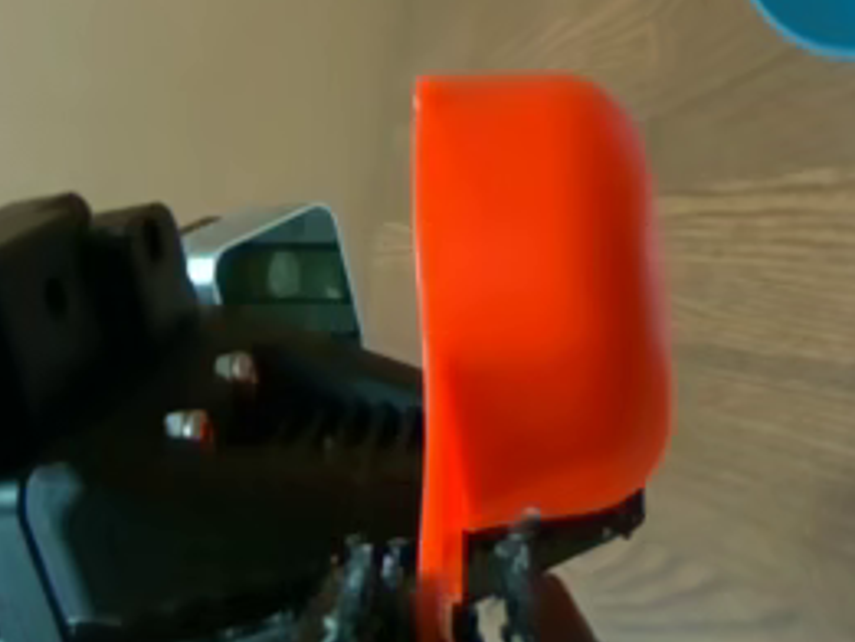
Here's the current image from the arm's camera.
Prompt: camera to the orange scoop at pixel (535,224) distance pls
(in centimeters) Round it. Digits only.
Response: 11

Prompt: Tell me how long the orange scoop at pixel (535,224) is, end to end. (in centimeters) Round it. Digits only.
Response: 5

